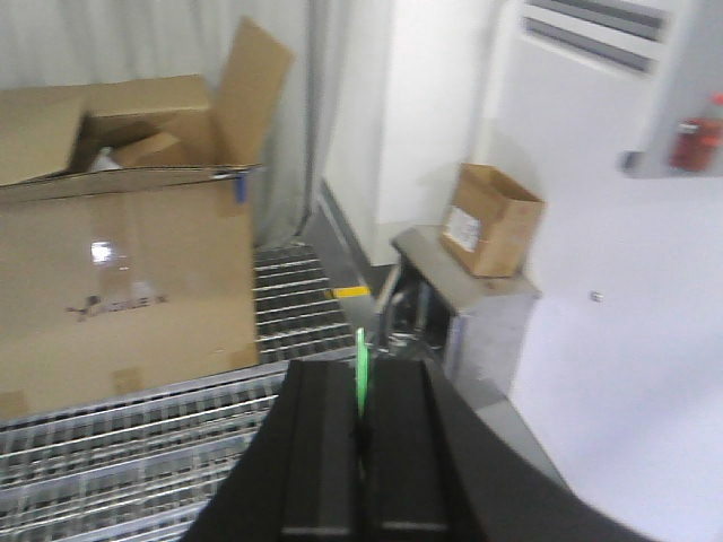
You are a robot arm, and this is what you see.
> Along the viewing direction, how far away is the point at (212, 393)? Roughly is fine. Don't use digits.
One hundred eighteen centimetres.
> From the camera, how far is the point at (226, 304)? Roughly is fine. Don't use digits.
One hundred twelve centimetres.
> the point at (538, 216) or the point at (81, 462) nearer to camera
The point at (81, 462).
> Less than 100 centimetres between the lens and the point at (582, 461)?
No.
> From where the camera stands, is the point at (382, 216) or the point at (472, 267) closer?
The point at (472, 267).
